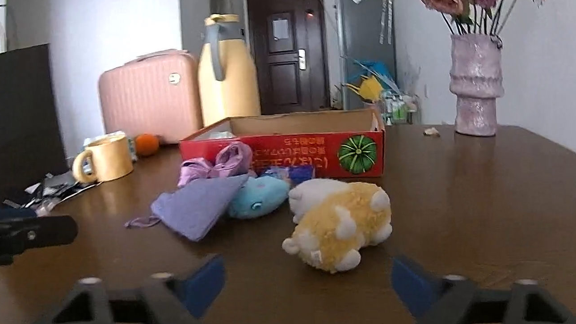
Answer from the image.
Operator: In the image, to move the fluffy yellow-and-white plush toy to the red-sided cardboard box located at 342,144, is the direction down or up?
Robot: Up
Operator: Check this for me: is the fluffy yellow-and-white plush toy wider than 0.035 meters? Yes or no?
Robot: Yes
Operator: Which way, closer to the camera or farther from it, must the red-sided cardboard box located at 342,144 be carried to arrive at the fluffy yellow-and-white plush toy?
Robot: Closer
